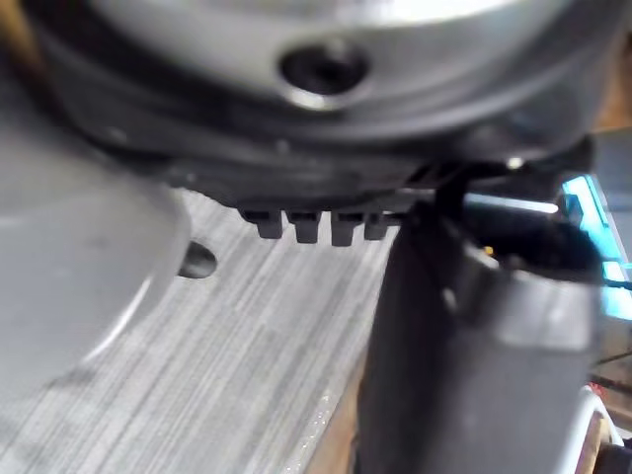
- Report the depth value at the spot at (218, 316).
[A] 0.442 metres
[B] 0.628 metres
- B
- What's the spatial distance between the spot at (110, 39) and the spot at (480, 384)?
[A] 0.073 metres
[B] 0.041 metres
- A
- The spot at (531, 424) vs the spot at (63, 298), which is nearer the lens?
[A] the spot at (531, 424)
[B] the spot at (63, 298)
- A
- Of the spot at (27, 179) and the spot at (480, 384), which is a longer way from the camera?
[A] the spot at (480, 384)
[B] the spot at (27, 179)
- B
- I want the depth gap: how far behind the spot at (110, 39) is the spot at (290, 380)?
[A] 0.678 metres
[B] 2.039 metres
[C] 1.176 metres
- A
- Distance between the spot at (218, 316) and the spot at (531, 424) please
[A] 1.016 metres
[B] 1.592 metres
[C] 0.648 metres
- C
